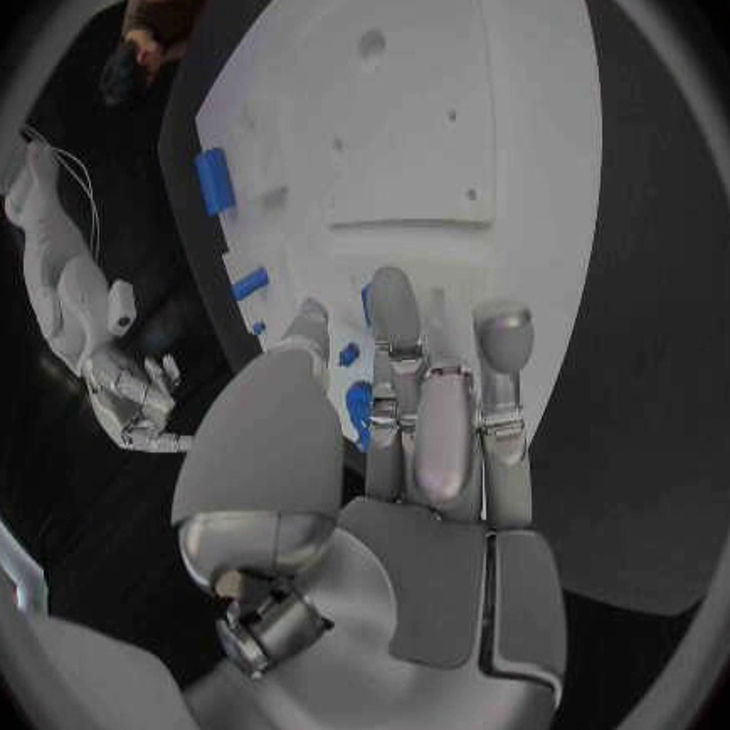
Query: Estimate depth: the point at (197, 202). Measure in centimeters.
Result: 29.9 cm
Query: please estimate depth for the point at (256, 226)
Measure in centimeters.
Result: 20.9 cm
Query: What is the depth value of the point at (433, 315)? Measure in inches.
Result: 5.4 in
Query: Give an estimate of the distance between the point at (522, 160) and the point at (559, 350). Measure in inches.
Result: 3.2 in
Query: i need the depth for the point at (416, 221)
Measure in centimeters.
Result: 11.8 cm
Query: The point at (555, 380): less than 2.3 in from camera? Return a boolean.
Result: false
